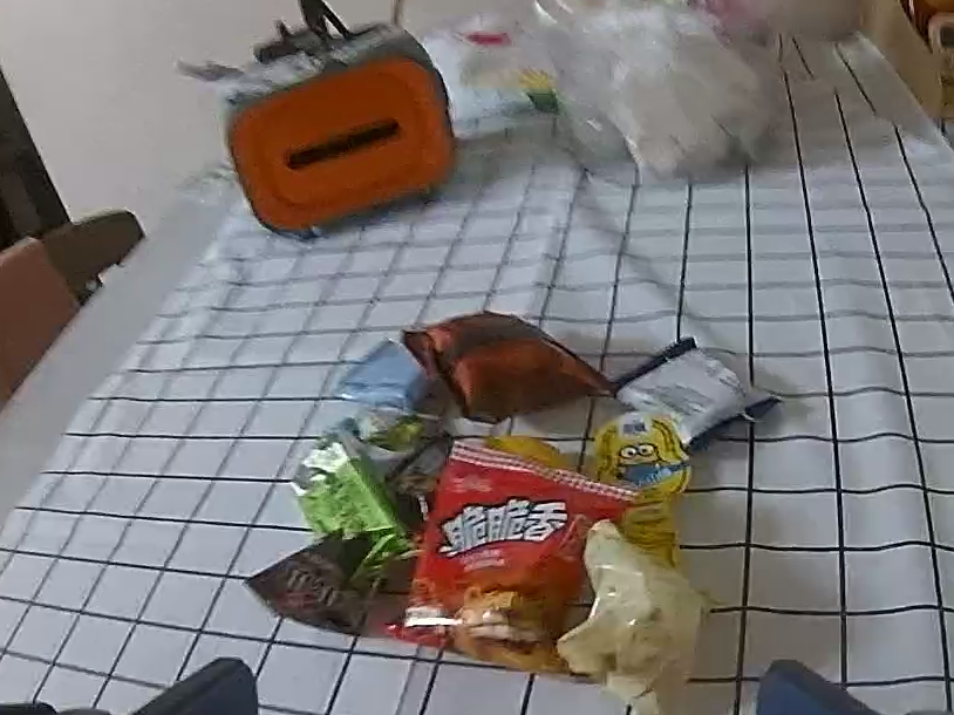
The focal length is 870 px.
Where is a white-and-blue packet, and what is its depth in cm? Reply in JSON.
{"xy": [693, 388], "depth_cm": 48.7}
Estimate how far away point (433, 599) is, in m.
0.401
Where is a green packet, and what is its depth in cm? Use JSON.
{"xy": [355, 490], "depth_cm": 46.7}
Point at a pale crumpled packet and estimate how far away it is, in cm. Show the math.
Pixel: (634, 617)
Endpoints: (605, 689), (685, 573)
Span in pixels = √((685 − 605)² + (689 − 573)²) = 141 px
Real span ≈ 5.9 cm
Depth = focal length × real span ÷ span in pixels = 870 × 5.9 ÷ 141 = 36.4 cm
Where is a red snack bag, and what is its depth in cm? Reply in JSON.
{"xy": [508, 559], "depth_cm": 39.4}
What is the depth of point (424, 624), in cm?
39.5
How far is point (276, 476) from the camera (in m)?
0.533
